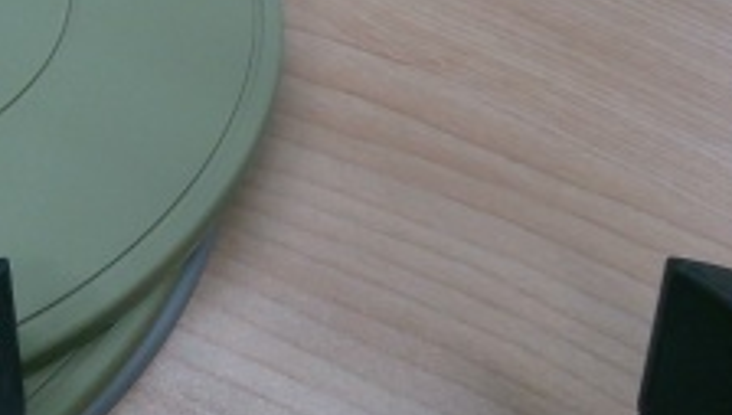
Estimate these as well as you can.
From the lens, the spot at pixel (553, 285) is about 13.5 cm away.
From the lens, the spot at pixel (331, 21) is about 16.1 cm away.
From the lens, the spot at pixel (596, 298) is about 13.5 cm away.
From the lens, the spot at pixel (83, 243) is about 9.5 cm away.
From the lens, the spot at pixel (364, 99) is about 15.0 cm away.
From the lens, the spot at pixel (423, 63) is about 15.9 cm away.
